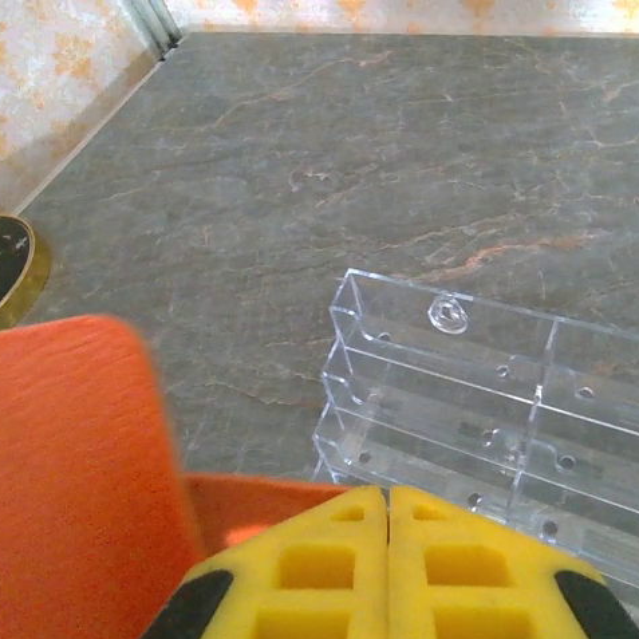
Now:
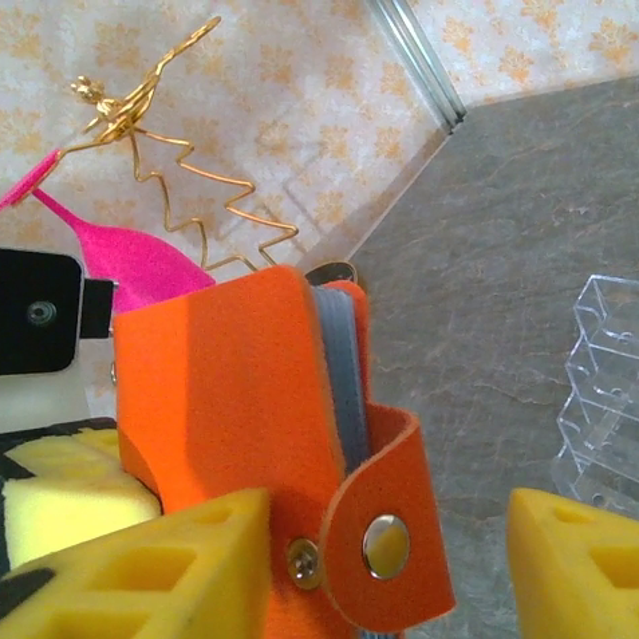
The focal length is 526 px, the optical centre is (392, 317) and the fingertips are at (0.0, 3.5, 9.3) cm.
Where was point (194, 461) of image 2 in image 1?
out of view
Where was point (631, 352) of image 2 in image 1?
[390, 357]
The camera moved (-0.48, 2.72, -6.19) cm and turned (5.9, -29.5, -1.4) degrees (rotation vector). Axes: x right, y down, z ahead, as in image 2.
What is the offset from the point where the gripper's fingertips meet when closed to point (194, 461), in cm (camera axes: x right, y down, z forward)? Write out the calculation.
Match in image 1: out of view, so can't triangulate
Depth by eye ≈ 10.7 cm
Right of the camera = (x − centre x) × depth ÷ focal length = (194 − 392) × 10.7 ÷ 526 = -4.0 cm
Down from the camera = (y − centre y) × depth ÷ focal length = (461 − 317) × 10.7 ÷ 526 = 2.9 cm
Offset = (right, down, depth) − fingertips = (-4.0, 2.9, 10.7) − (0.0, 3.5, 9.3) = (-4.0, -0.6, 1.4) cm
Is that point where the fingertips would close? maybe
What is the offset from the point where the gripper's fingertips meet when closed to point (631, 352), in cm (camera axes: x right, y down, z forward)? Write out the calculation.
Match in image 1: (390, 357)
Lens distortion: small
With the camera's turn undone = (390, 357) rotated by (-5.9, 29.5, 1.4) degrees = (687, 427)
Shift in y = 427 − 352 = 75 px
Pixels from centre = 427 − 317 = 110 px
Depth = (focal length × move down − pixels from centre × move ahead) ÷ shift = (526 × 2.72 − 110 × (-6.19)) ÷ 75 = (1430.72 − (-680.9)) ÷ 75 = 2111.62 ÷ 75 = 28.2 cm
Right of the camera = (x − centre x) × depth ÷ focal length = (631 − 392) × 28.2 ÷ 526 = 12.8 cm
Down from the camera = (y − centre y) × depth ÷ focal length = (352 − 317) × 28.2 ÷ 526 = 1.9 cm
Offset = (right, down, depth) − fingertips = (12.8, 1.9, 28.2) − (0.0, 3.5, 9.3) = (12.8, -1.6, 18.9) cm
Is that point where the fingertips would close? no
